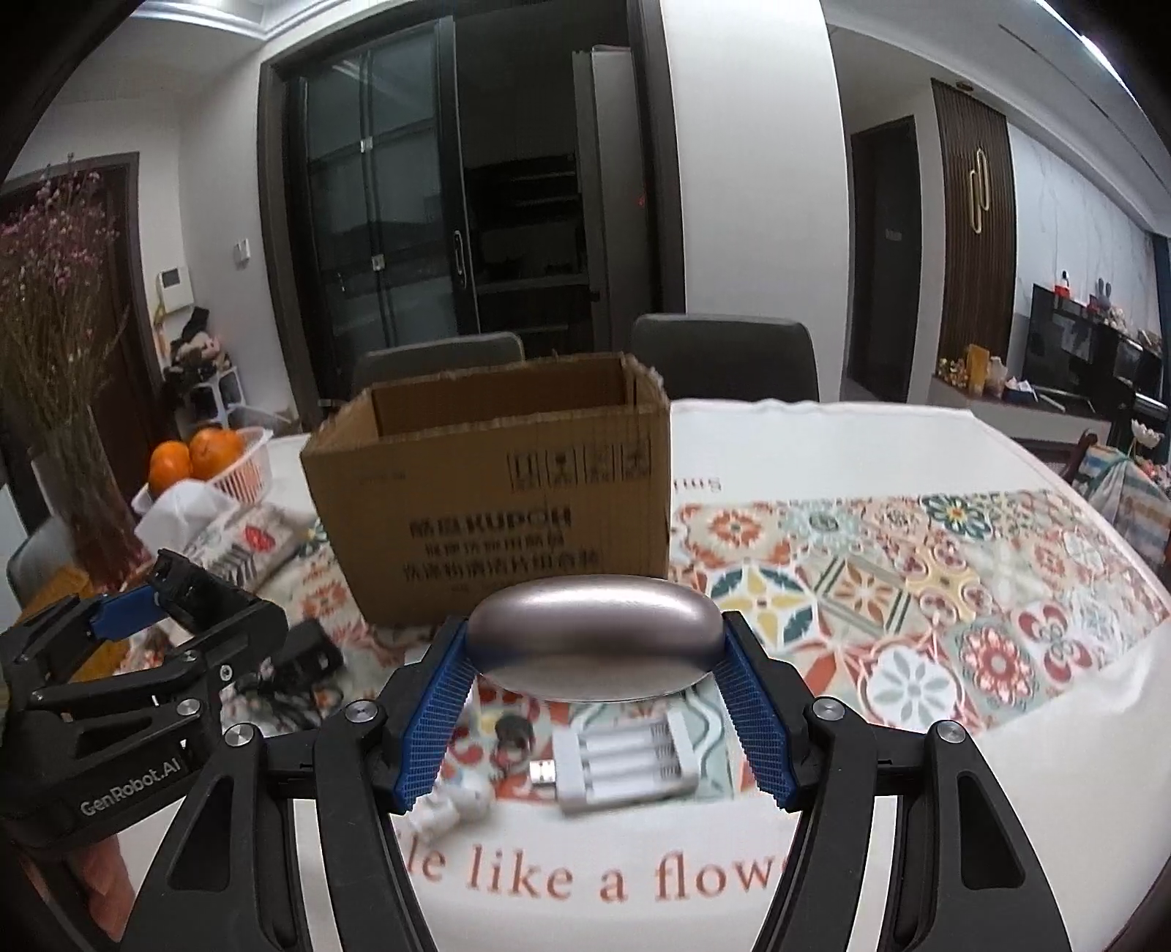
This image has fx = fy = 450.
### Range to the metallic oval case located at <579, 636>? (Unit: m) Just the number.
0.090

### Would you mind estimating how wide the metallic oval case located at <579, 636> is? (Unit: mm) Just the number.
28

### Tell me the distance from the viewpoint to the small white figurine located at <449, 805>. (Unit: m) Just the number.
0.178

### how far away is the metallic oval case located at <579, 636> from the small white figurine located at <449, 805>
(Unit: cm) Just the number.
16.4

